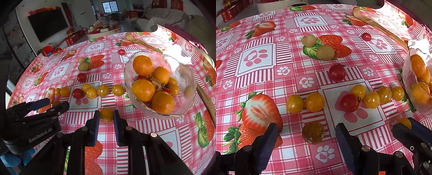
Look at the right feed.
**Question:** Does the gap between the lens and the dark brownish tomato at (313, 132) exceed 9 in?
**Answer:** No

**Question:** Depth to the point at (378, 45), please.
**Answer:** The range from the camera to the point at (378, 45) is 235 mm.

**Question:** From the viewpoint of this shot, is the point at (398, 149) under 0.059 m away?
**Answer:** No

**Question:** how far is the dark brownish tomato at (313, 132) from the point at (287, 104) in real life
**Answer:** The straight-line distance between the point at (287, 104) and the dark brownish tomato at (313, 132) is 42 mm.

